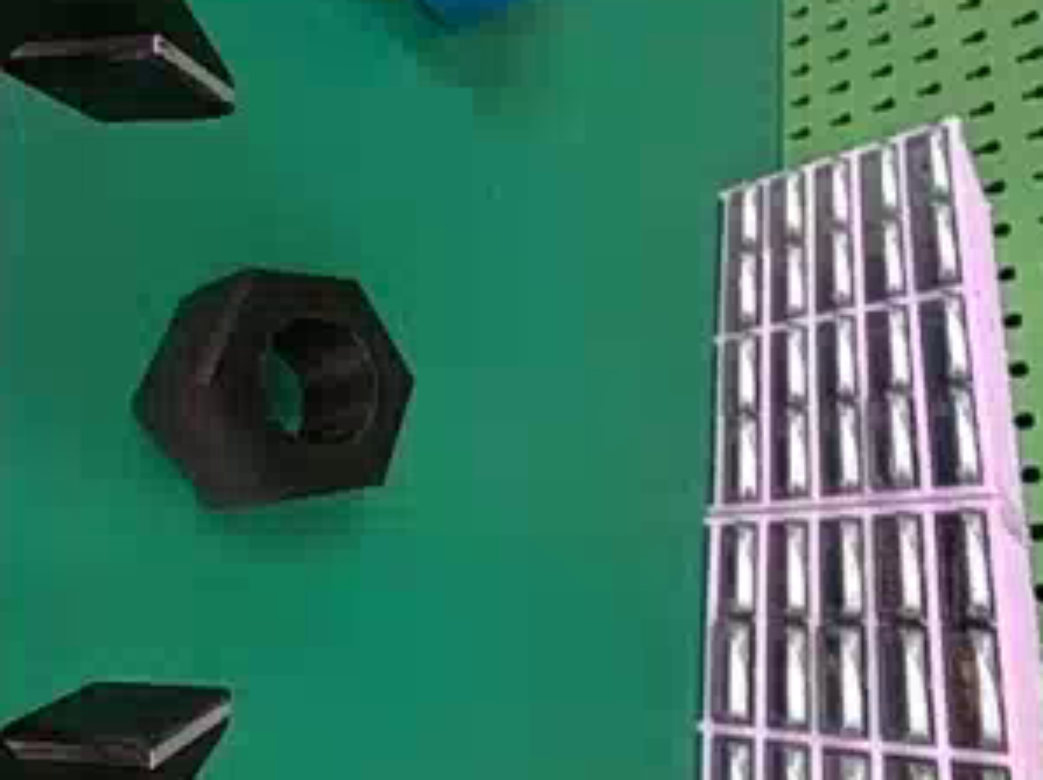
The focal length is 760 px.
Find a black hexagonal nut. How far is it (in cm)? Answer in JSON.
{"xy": [302, 316], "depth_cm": 28.8}
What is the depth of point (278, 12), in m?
0.35
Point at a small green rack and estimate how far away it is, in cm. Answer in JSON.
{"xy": [988, 50], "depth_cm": 80.9}
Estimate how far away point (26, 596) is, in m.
0.25
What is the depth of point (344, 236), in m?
0.37
